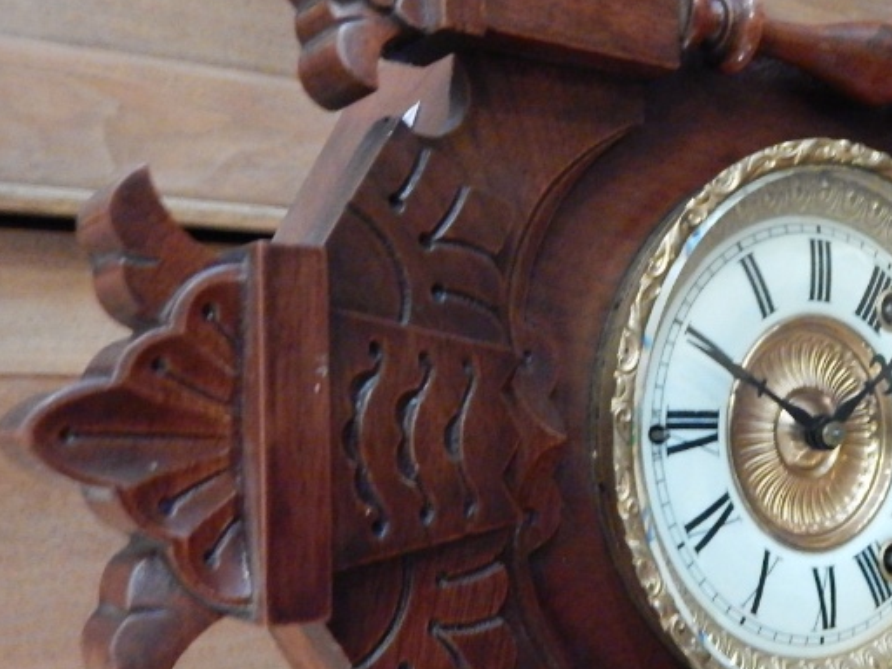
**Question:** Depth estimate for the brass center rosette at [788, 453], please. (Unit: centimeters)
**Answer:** 56.0

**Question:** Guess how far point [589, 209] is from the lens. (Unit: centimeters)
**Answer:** 52.5

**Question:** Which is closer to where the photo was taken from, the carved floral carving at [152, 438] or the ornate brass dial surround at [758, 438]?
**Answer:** carved floral carving

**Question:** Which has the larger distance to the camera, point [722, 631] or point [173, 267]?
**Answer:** point [722, 631]

